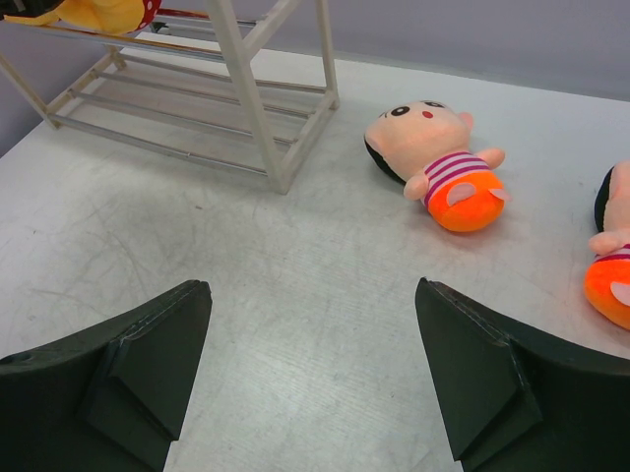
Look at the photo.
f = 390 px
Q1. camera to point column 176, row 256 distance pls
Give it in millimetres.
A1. 471 mm

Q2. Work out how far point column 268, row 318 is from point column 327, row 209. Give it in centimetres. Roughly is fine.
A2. 15 cm

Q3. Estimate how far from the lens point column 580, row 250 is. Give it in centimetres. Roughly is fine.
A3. 40 cm

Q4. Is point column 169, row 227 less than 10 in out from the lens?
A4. No

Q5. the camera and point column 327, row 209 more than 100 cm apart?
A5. No

